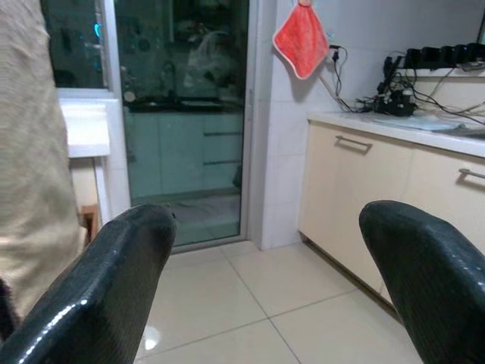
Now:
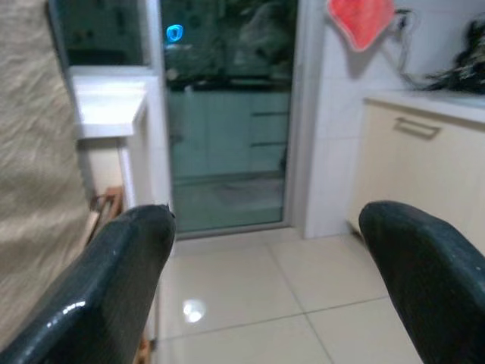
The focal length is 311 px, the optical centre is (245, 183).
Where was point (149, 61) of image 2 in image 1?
[109, 83]
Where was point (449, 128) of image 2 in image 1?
[378, 144]
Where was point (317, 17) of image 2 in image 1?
[264, 48]
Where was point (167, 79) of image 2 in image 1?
[125, 101]
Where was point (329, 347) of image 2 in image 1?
[293, 346]
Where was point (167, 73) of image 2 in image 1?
[124, 95]
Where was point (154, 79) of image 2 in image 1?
[114, 101]
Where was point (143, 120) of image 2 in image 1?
hidden
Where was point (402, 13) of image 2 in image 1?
[334, 48]
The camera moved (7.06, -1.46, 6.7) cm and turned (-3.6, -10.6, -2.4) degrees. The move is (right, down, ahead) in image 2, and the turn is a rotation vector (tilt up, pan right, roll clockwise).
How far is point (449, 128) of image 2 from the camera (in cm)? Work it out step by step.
Match in image 1: (378, 144)
Lens distortion: small
With the camera's turn undone = (378, 144) rotated by (3.6, 10.6, 2.4) degrees = (457, 126)
Shift in x = 457 - 449 = 8 px, too small to triangulate
Depth: about 95.5 cm
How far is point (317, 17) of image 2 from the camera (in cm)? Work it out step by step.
Match in image 1: (264, 48)
Lens distortion: small
With the camera's turn undone = (264, 48) rotated by (3.6, 10.6, 2.4) degrees = (331, 22)
Shift in x = 331 - 317 = 14 px
Pixels from centre = 331 - 245 = 86 px
Depth = (focal length * move right - pixels from centre * move ahead) / shift = (311 * 7.06 - 86 * 6.7) / 14 = (2195.66 - 576.2) / 14 = 1619.46 / 14 = 115.7 cm
